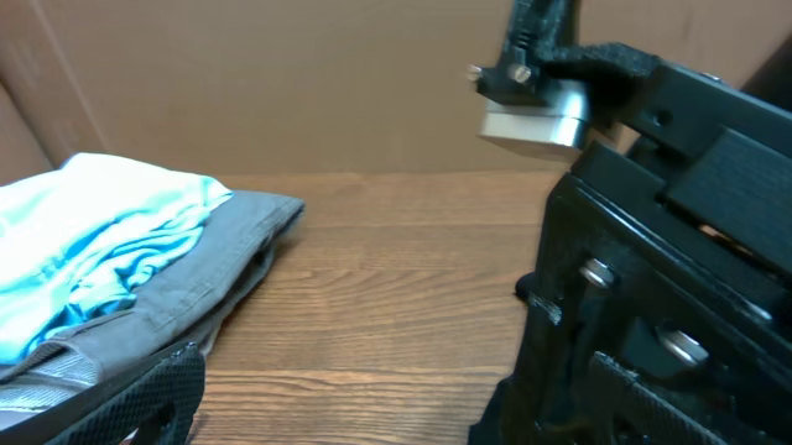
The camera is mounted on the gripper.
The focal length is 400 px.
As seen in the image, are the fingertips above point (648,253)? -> no
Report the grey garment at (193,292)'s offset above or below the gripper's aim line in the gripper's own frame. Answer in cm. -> 9.9 centimeters down
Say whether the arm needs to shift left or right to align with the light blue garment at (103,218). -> left
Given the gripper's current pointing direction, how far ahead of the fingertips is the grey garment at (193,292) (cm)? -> 16.6 centimeters
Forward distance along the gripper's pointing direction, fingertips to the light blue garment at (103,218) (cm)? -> 20.7 centimeters
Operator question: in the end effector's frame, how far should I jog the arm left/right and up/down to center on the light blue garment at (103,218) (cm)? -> 22.7 centimeters left, 5.9 centimeters down
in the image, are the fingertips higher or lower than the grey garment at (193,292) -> lower
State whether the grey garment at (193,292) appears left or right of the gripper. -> left
